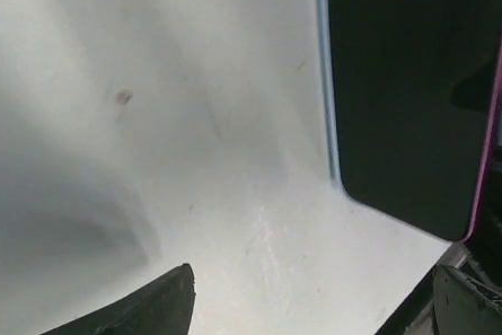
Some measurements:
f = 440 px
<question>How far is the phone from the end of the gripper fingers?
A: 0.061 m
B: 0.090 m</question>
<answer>B: 0.090 m</answer>
